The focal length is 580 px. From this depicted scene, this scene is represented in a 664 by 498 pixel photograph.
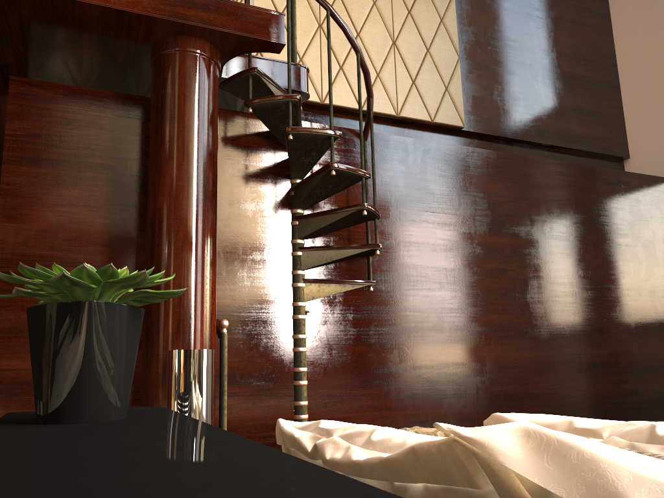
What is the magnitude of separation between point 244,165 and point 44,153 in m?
0.94

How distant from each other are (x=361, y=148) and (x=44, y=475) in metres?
2.68

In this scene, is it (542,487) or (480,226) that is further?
(480,226)

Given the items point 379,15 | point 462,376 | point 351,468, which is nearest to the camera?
point 351,468

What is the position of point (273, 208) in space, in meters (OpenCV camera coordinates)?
(-0.31, -0.22, 3.06)

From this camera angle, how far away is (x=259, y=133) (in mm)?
3107

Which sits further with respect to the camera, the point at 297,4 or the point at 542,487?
the point at 297,4

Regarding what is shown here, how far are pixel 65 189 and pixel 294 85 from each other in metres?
1.31

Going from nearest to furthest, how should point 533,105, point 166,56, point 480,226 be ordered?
1. point 166,56
2. point 480,226
3. point 533,105

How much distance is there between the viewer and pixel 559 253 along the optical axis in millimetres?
3847

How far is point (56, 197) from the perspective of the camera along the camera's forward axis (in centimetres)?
263

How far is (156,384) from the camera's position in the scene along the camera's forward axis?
233cm

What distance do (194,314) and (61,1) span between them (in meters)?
1.39

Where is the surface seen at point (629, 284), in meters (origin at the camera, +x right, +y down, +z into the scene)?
(2.11, 0.25, 4.07)

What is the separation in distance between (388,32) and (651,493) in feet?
14.4

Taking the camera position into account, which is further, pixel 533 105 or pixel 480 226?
pixel 533 105

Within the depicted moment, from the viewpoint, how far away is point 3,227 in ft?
8.25

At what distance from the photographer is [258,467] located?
36 cm

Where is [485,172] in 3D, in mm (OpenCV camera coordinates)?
(991, -496, 3715)

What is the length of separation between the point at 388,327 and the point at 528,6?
11.4 feet

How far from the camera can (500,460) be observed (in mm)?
378

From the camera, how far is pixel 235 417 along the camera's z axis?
277 cm

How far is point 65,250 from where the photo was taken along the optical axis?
8.54 feet
